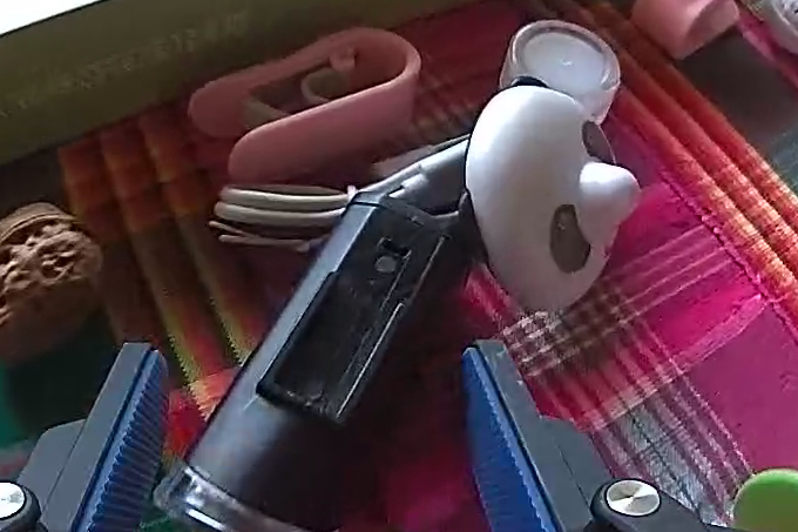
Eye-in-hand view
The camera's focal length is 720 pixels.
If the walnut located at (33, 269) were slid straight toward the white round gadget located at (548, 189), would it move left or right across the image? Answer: right
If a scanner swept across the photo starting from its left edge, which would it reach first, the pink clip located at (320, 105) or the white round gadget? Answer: the pink clip
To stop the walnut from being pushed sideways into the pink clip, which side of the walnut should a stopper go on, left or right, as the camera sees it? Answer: right
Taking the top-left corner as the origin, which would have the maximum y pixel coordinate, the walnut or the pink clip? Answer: the walnut
